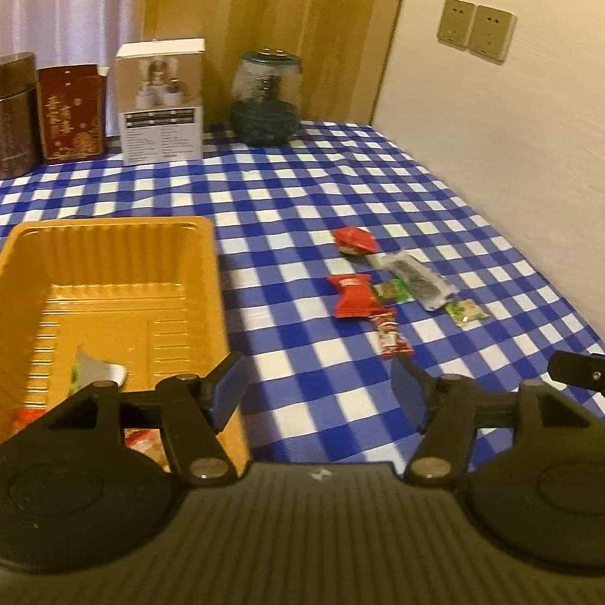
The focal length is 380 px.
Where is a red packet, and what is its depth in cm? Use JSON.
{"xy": [354, 241], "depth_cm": 41.4}
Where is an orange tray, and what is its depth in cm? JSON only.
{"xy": [101, 241], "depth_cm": 32.8}
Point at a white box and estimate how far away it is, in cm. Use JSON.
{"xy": [161, 101], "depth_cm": 49.1}
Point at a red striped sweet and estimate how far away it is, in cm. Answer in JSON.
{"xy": [391, 335], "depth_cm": 34.7}
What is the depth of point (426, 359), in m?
0.346
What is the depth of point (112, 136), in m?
0.568
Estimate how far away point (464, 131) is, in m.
0.594
